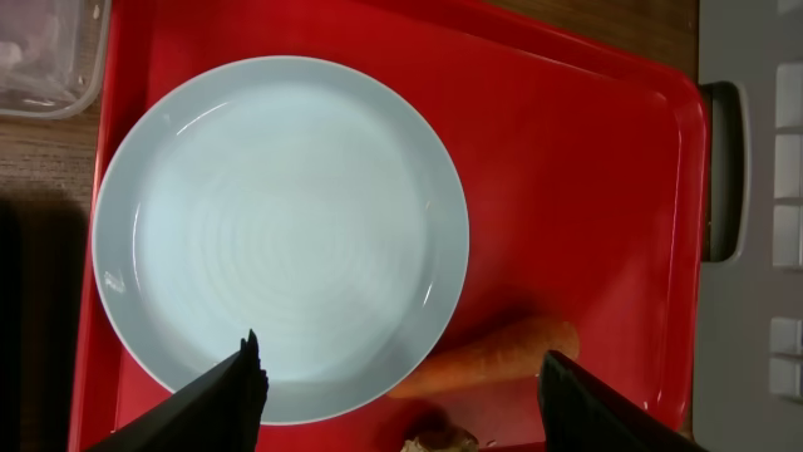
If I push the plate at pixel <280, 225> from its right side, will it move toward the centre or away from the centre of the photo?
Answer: Away from the centre.
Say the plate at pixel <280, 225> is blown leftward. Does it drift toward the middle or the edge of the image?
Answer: The edge.
